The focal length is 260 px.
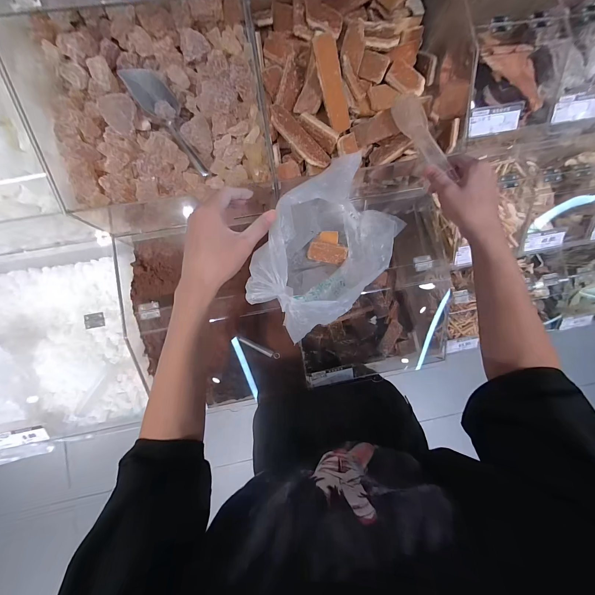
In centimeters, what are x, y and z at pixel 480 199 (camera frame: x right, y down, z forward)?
(25.0, -13.4, 35.2)

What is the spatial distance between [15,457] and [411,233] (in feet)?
3.519

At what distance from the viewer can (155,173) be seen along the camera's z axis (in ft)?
1.447

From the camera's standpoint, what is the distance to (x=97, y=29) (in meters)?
0.429

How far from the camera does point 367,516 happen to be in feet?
0.840

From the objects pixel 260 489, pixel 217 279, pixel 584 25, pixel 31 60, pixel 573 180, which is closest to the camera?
pixel 217 279

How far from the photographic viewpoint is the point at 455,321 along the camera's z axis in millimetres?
672

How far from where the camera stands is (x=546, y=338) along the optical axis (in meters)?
0.330

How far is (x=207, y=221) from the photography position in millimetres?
300

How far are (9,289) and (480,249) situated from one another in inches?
36.74

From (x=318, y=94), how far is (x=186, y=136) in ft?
0.787

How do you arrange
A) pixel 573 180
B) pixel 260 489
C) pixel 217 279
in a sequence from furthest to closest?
1. pixel 573 180
2. pixel 260 489
3. pixel 217 279

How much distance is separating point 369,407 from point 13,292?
82.5 centimetres

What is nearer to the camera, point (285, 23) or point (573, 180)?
point (285, 23)

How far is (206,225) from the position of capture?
0.983 feet

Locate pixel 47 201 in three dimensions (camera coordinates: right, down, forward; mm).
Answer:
(-439, -169, 458)

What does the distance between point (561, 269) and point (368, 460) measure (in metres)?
0.742

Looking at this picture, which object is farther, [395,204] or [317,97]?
[395,204]

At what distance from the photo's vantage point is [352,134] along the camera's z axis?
451mm

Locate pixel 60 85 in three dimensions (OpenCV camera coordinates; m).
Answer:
(-0.385, -0.346, 0.423)

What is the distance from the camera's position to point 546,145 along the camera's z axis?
59.2 centimetres

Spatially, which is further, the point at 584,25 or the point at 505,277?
the point at 584,25

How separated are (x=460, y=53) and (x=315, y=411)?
76.2 cm
